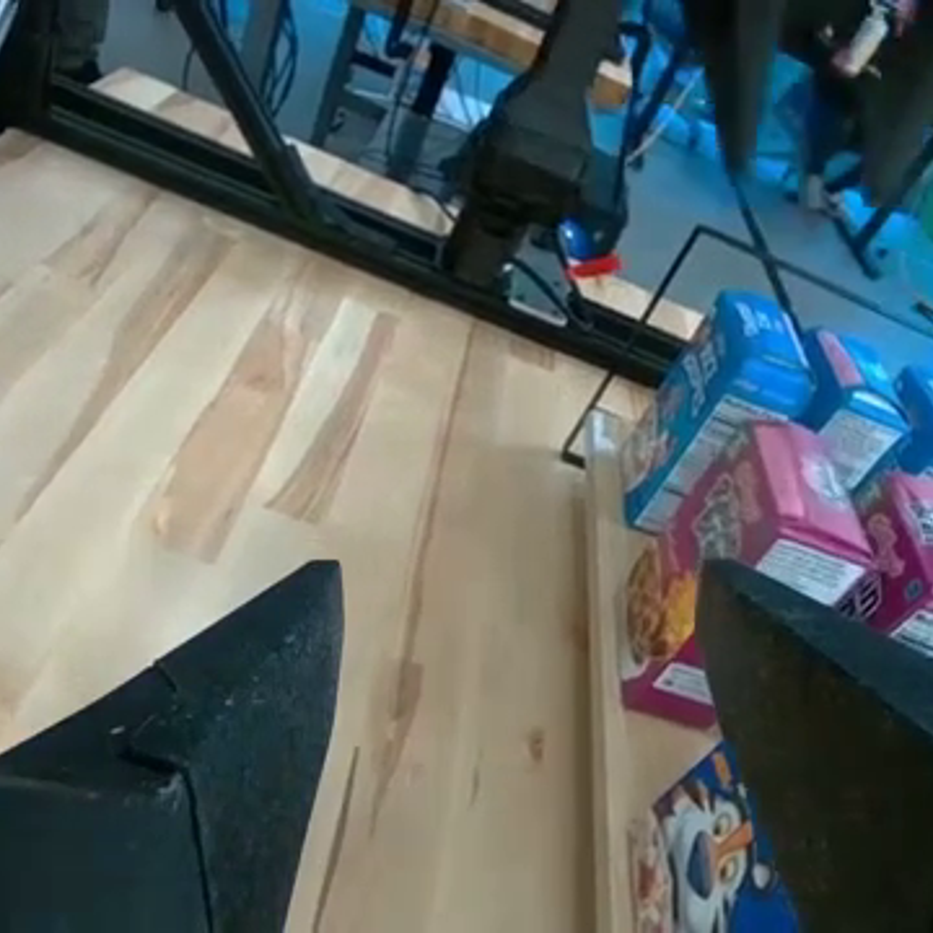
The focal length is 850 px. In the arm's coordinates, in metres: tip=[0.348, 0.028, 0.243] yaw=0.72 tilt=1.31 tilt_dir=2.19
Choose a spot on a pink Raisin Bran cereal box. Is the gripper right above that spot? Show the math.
Pink Raisin Bran cereal box: at (929, 599)
Going straight down, the gripper lands: below the image
Offset right in the image ≈ 0.209 m
Offset up in the image ≈ 0.145 m
Image right, in the arm's axes = (cos(yaw), sin(yaw)) = (cos(0.72), sin(0.72)) = (0.752, 0.659)
Image up, in the arm's axes = (-sin(yaw), cos(yaw)) = (-0.659, 0.752)
Move = offset right · image right + offset up · image up = 0.209 · (0.752, 0.659) + 0.145 · (-0.659, 0.752) = (0.062, 0.247) m
Goal = tip + move = (0.348, 0.028) + (0.062, 0.247) = (0.410, 0.275) m
Distance to move = √(0.062² + 0.247²) = 0.255 m
Lined up (within 0.02 m)? 0.255 ≥ 0.02, so no
